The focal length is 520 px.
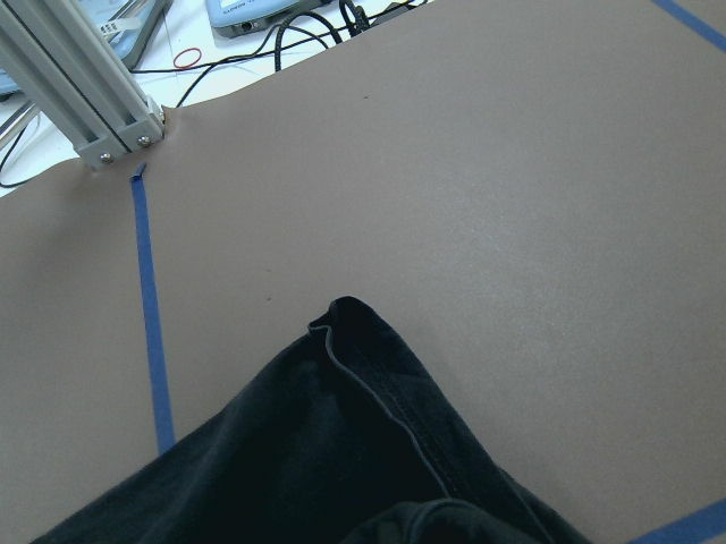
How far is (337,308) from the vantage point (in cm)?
28.5

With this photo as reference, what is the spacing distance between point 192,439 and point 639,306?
230mm

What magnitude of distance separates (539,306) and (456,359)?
50 millimetres

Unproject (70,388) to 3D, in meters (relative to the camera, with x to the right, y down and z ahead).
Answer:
(-0.175, 0.070, 0.312)

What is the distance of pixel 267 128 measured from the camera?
0.401 m

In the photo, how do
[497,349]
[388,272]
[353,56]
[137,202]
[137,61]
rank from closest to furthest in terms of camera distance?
[497,349] → [388,272] → [137,202] → [353,56] → [137,61]

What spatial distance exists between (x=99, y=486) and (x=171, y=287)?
121mm

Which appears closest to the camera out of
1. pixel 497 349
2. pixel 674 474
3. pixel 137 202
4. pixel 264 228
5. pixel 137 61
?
pixel 674 474

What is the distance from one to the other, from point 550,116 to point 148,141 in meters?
0.299

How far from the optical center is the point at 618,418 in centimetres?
22.7

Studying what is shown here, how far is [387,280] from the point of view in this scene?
11.74 inches

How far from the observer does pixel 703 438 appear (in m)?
0.215

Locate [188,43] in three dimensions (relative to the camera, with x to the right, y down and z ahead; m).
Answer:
(-0.243, -0.314, 0.725)

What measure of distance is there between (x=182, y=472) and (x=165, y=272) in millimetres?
139

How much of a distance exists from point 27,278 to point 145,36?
492 mm

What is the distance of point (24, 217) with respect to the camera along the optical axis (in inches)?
16.35

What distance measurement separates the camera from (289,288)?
31.3 centimetres

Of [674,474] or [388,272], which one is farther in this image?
[388,272]

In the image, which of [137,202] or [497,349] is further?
[137,202]

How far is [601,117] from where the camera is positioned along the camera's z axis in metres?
0.324

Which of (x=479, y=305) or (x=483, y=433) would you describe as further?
(x=479, y=305)

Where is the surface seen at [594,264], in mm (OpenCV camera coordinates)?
(119, -3, 271)

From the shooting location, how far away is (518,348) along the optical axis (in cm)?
25.6
